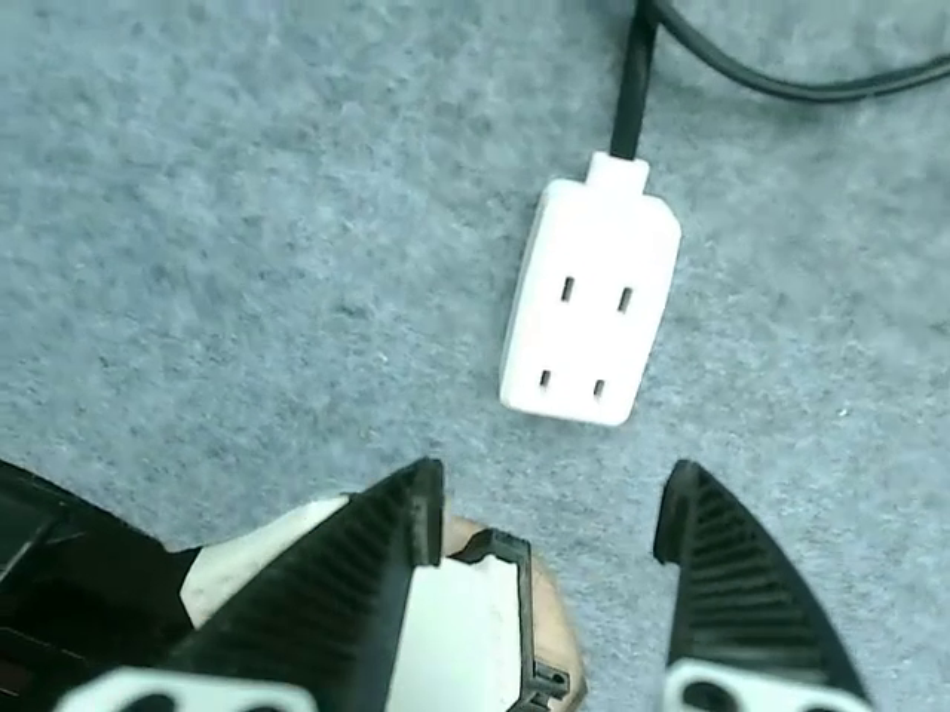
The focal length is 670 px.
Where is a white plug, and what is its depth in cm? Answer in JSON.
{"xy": [601, 248], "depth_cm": 13.5}
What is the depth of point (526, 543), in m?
0.199
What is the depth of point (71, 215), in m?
0.154
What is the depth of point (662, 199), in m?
0.144
